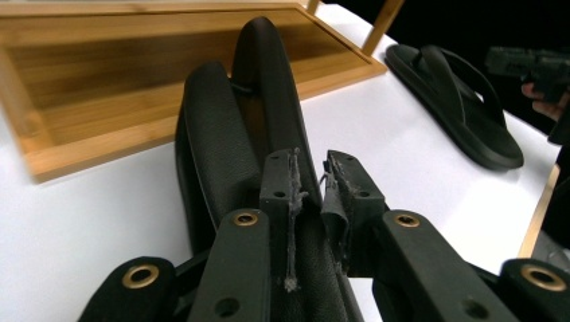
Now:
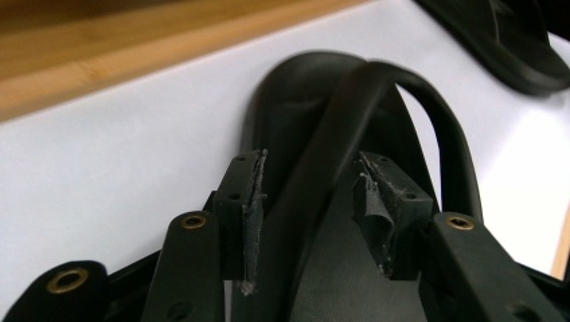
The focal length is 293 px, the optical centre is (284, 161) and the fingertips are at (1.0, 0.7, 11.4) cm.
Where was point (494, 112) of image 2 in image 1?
[458, 181]
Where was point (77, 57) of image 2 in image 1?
[139, 120]
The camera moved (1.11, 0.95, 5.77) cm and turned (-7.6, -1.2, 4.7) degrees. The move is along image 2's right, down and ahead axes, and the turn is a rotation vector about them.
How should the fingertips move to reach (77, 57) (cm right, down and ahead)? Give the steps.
Match in image 1: (139, 120)
Lens distortion: small
With the camera's turn undone = (139, 120) rotated by (7.6, 1.2, -4.7) degrees = (139, 92)
Parallax in x = 139 - 77 = 62 px
Pixels from centre = 139 - 284 = -145 px
Depth = (focal length * move right - pixels from centre * move ahead) / parallax = (293 * 1.11 - (-145) * 5.77) / 62 = (325.23 - (-836.65)) / 62 = 1161.88 / 62 = 18.7 cm
Right of the camera ~ -13.4 cm
Down from the camera ~ -6.7 cm
Offset = (right, down, depth) - fingertips = (-13.4, -6.7, 18.7) - (1.0, 0.7, 11.4) = (-14.4, -7.4, 7.3) cm
Between the fingers? no
